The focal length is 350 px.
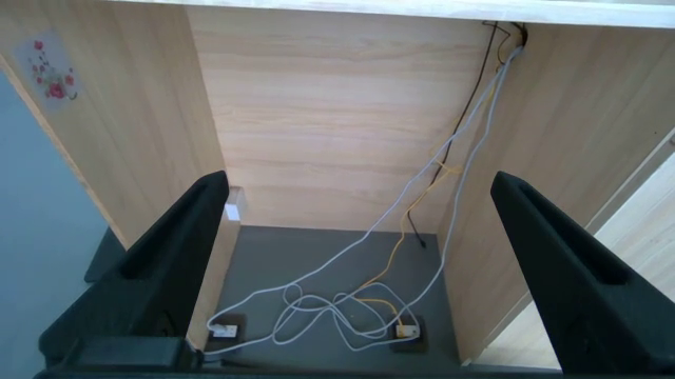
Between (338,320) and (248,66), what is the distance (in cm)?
74.8

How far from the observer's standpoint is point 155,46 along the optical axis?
65.8 centimetres

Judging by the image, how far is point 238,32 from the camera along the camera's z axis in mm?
793

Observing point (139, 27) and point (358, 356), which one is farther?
point (358, 356)

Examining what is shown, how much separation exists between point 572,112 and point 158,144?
74.5 cm

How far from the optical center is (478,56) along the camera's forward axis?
32.25 inches

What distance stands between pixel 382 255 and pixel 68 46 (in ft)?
3.23

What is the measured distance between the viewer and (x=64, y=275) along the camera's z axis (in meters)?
1.16

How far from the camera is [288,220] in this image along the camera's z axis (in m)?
1.25

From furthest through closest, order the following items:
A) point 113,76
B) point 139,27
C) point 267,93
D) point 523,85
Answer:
point 267,93 → point 523,85 → point 139,27 → point 113,76

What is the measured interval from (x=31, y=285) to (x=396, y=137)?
1213 mm

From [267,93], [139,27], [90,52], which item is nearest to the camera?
[90,52]

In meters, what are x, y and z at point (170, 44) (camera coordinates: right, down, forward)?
(-0.337, -0.317, 0.713)

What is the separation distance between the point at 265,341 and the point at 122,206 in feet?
2.01

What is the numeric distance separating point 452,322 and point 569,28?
819 millimetres

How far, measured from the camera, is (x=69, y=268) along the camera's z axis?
1.17 metres

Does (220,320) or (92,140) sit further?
(220,320)

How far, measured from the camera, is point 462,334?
3.344 feet

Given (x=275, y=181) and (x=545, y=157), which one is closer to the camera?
(x=545, y=157)

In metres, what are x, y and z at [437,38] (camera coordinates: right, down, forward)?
(0.221, -0.367, 0.795)

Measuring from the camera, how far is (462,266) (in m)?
1.04

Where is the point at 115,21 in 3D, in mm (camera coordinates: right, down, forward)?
(-341, -278, 544)

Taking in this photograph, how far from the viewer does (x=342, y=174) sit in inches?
43.03
